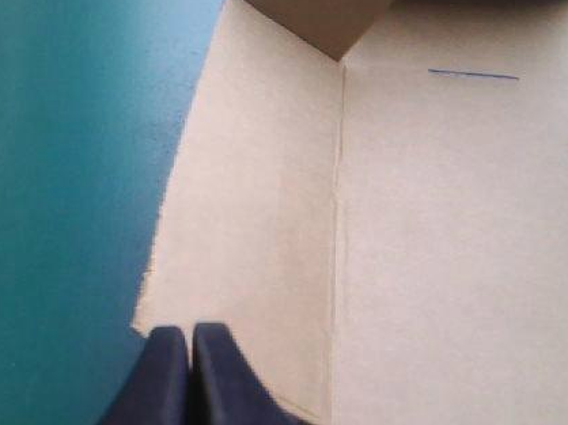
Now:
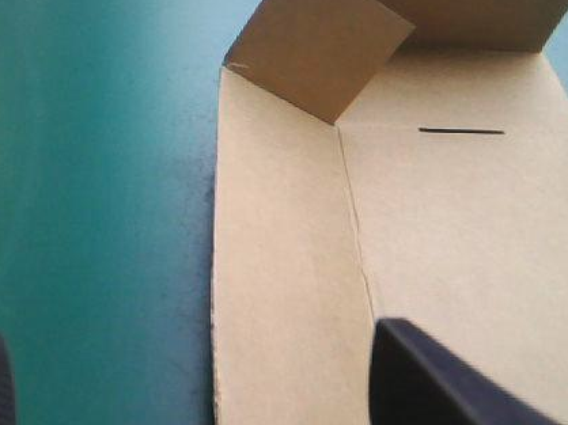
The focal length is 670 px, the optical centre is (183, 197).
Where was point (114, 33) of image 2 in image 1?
[93, 8]
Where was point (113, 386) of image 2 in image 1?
[87, 328]
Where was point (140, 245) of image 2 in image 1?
[116, 199]
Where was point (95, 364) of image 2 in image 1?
[69, 308]
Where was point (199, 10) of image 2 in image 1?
out of view
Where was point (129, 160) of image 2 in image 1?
[106, 123]
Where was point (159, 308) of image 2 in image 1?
[135, 257]
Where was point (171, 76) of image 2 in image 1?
[149, 48]
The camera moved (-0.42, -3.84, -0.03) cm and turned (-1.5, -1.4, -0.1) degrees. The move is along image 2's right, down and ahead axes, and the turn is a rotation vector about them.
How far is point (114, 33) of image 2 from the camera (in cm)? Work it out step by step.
Same point in image 1: (93, 8)
Lens distortion: small
Without the rotation = (93, 8) rotated by (1.5, 1.4, 0.1) degrees = (109, -11)
Parallax in y = -11 - 33 = -44 px
Pixels from centre = -11 - 197 = -208 px
Depth = (focal length · move down - pixels from centre · move ahead) / parallax = (670 · (-3.84) - (-208) · (-0.03)) / (-44) = (-2572.8 - 6.24) / (-44) = -2579.04 / (-44) = 58.6 cm
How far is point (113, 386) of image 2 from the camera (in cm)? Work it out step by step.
Same point in image 1: (87, 328)
Lens distortion: small
Without the rotation = (87, 328) rotated by (1.5, 1.4, 0.1) degrees = (104, 309)
Parallax in y = 309 - 386 = -77 px
Pixels from centre = 309 - 197 = 112 px
Depth = (focal length · move down - pixels from centre · move ahead) / parallax = (670 · (-3.84) - 112 · (-0.03)) / (-77) = (-2572.8 - (-3.36)) / (-77) = -2569.44 / (-77) = 33.4 cm
